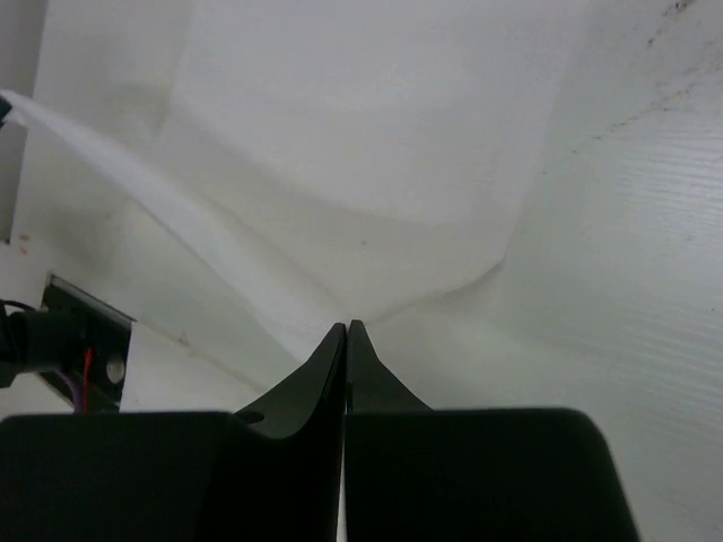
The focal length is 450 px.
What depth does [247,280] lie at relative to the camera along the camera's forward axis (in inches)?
13.41

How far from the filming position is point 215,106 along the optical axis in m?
0.377

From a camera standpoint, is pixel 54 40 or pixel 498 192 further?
pixel 54 40

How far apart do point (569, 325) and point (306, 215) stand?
18.6cm

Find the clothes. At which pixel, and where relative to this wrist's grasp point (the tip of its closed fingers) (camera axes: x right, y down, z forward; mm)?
(340, 148), offset (-11, -106, 155)

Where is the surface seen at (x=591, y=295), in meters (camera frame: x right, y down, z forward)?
(0.112, 0.010, 0.218)

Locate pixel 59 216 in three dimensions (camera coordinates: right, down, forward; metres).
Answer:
(-0.362, -0.070, 0.523)

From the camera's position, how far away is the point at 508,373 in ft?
0.777

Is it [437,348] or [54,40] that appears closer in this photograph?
[437,348]

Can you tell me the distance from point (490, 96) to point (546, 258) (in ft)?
0.317

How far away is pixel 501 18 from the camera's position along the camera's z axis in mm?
248

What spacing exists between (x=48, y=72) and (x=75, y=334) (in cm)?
35.7

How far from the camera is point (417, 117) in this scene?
0.897ft

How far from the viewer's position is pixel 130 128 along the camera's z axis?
448 millimetres

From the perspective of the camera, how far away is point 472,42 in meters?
0.257

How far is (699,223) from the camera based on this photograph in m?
0.196

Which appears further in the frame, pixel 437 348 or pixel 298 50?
pixel 298 50

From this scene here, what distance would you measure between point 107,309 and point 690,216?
0.483 m
